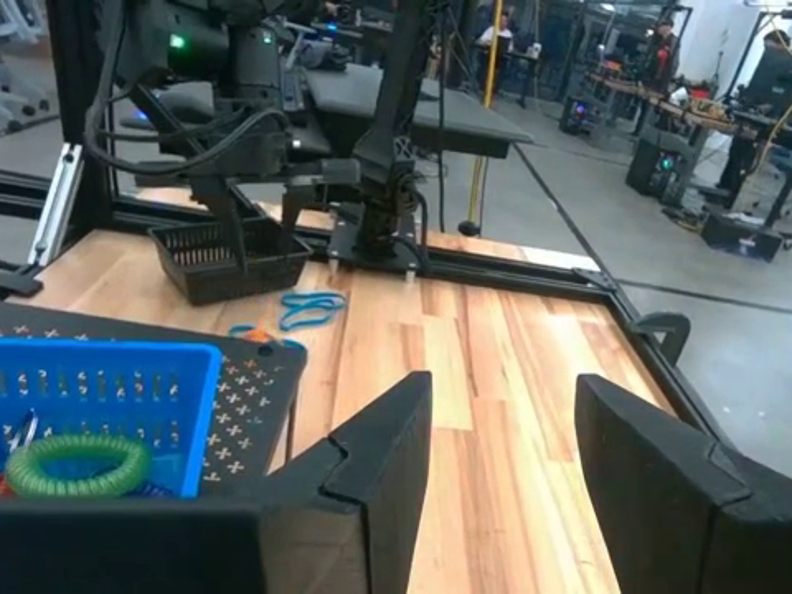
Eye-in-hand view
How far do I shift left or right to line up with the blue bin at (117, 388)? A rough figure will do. 16 centimetres left
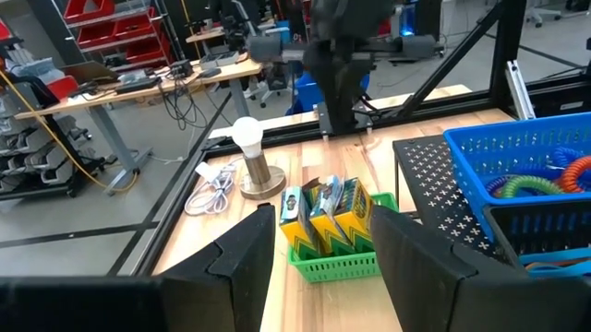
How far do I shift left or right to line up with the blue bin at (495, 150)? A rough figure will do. 20 centimetres right
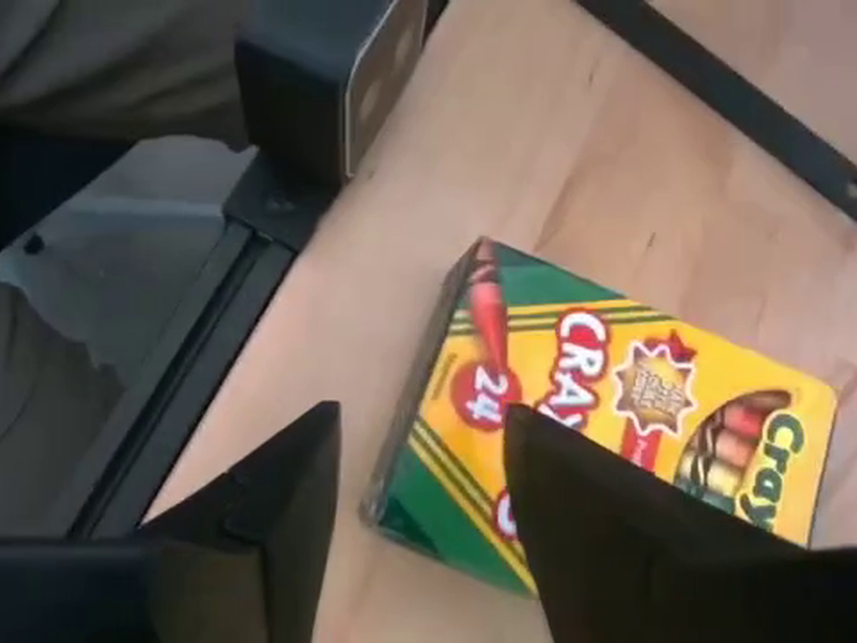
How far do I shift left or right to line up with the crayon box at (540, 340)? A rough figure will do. 3 centimetres right
